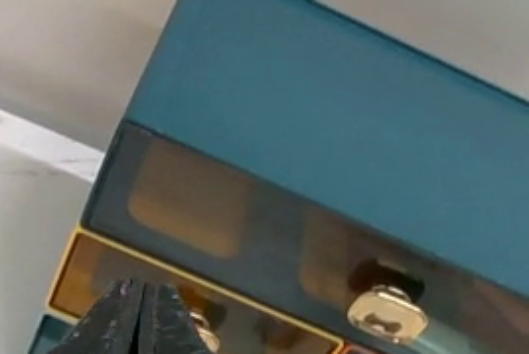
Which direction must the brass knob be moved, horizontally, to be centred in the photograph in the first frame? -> Left.
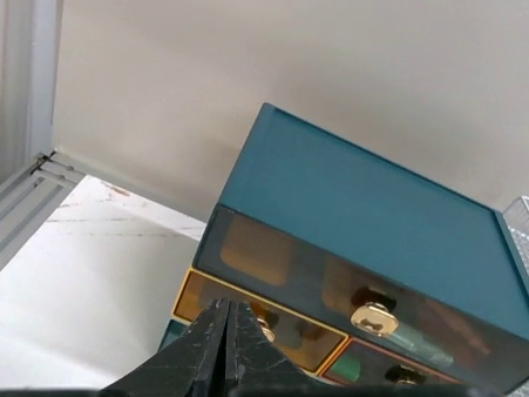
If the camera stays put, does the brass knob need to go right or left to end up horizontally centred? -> Left.
